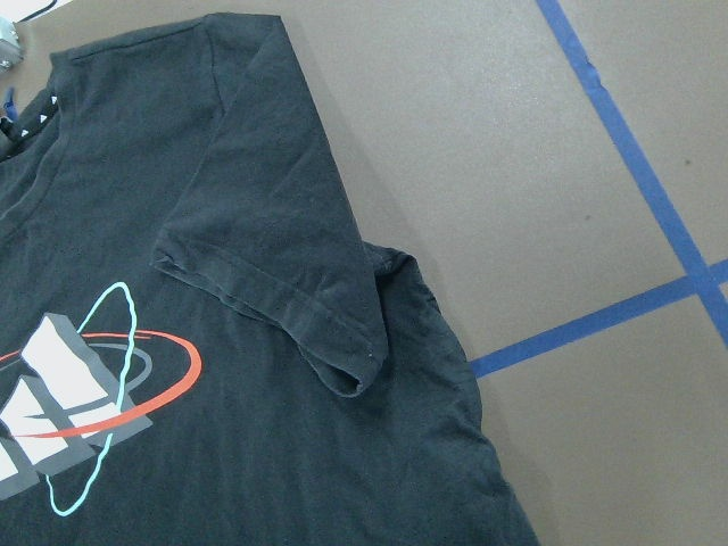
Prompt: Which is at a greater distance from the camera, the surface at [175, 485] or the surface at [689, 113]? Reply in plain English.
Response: Between the surface at [175, 485] and the surface at [689, 113], the more distant from the lens is the surface at [175, 485].

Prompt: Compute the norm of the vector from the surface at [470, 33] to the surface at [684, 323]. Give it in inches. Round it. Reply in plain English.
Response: The surface at [684, 323] lies at a distance from the surface at [470, 33] of about 8 inches.

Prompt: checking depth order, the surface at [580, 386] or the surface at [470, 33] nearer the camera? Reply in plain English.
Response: Of the surface at [580, 386] and the surface at [470, 33], the shallower in depth is the surface at [580, 386].

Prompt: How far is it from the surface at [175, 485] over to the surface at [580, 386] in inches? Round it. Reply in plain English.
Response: Measured point to point, the surface at [175, 485] and the surface at [580, 386] are 10 inches apart.

